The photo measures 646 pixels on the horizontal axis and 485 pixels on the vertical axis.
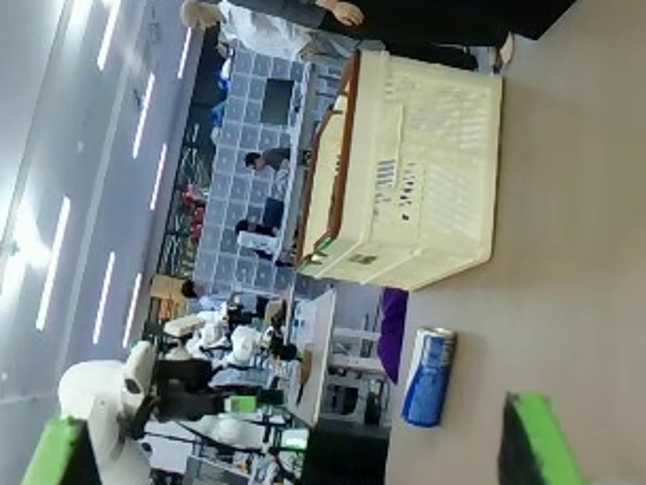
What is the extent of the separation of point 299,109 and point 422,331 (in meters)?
4.424

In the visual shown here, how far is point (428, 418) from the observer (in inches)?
38.41

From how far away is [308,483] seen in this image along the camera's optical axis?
9.300 ft

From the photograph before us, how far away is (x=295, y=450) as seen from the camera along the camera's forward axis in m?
2.717

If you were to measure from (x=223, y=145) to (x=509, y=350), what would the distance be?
473.1 cm

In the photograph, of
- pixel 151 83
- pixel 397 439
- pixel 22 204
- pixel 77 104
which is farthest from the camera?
pixel 151 83

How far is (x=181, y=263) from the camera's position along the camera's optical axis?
5.409 metres

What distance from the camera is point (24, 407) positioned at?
14.247ft

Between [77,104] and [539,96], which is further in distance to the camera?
[77,104]

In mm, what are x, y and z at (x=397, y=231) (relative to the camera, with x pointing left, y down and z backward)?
(-87, -12, -901)

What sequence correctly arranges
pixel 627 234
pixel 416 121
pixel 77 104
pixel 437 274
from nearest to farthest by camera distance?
pixel 627 234
pixel 416 121
pixel 437 274
pixel 77 104

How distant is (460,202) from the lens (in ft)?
3.003

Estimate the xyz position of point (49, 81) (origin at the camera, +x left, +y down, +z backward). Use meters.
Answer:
(1.435, -0.840, -3.817)

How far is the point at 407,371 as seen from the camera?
120.9 cm

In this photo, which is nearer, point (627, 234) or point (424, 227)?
point (627, 234)

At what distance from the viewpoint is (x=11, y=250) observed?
3.739m

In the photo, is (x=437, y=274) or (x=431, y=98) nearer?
(x=431, y=98)

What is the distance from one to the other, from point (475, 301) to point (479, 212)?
10.8 cm

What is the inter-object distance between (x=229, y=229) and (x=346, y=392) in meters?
1.849

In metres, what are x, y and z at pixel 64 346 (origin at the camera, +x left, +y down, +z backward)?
(1.696, 0.707, -4.878)

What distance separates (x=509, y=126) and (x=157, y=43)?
489.7 cm

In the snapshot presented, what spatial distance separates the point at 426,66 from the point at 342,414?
10.358 feet

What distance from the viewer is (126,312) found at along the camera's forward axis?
18.319 ft
